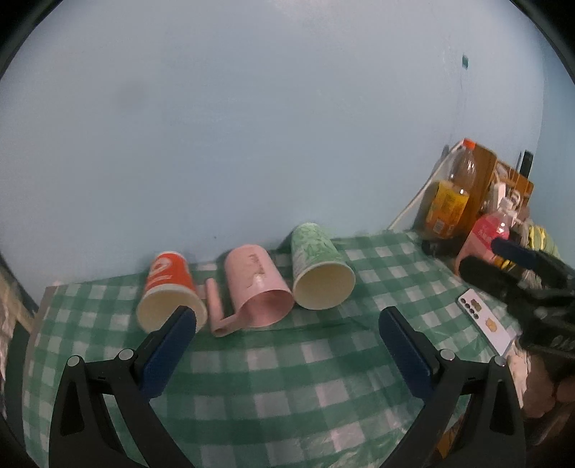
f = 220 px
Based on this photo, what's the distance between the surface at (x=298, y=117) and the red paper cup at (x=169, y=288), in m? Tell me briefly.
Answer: roughly 0.276 m
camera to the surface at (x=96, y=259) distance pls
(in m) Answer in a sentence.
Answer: That's 0.283 m.
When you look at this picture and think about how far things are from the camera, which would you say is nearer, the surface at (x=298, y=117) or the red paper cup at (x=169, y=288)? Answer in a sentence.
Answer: The closer one is the red paper cup at (x=169, y=288).
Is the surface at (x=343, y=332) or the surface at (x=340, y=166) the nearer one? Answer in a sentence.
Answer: The surface at (x=343, y=332) is closest.
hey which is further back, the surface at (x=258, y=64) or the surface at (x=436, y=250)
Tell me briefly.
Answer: The surface at (x=436, y=250), by depth.
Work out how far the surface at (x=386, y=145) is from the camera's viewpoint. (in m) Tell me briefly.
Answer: 0.345 m or so.
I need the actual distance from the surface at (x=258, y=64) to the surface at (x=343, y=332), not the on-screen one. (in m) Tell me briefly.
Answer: Straight line: 0.376 m.
